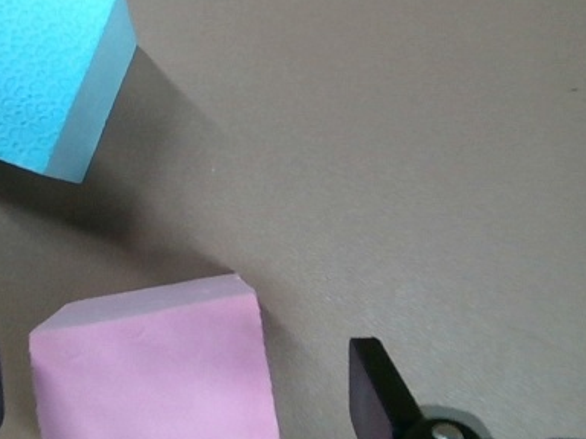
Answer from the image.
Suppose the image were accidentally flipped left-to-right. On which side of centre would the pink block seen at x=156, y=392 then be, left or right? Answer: Right.
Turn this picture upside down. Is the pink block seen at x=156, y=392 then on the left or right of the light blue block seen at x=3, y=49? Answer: Left.
